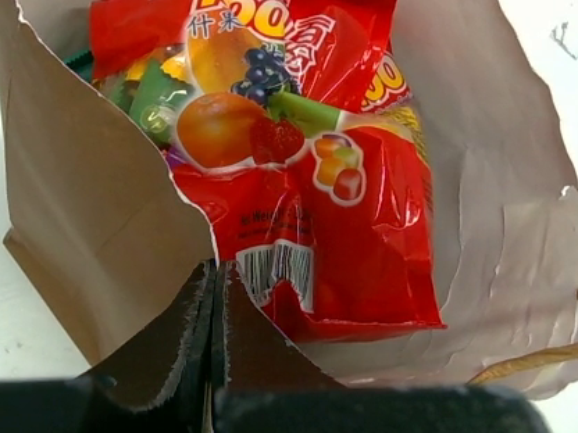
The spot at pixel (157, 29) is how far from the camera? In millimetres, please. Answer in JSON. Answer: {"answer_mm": 187}
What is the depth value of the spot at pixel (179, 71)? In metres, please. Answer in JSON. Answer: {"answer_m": 0.182}
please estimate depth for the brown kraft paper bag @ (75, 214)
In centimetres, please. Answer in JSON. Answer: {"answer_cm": 18.2}
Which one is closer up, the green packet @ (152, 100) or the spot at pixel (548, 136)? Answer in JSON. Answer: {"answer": "green packet @ (152, 100)"}
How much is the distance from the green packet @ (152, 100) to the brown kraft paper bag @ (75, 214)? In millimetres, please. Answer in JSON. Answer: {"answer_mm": 47}
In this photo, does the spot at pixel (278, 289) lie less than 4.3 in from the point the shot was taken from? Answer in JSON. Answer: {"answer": false}
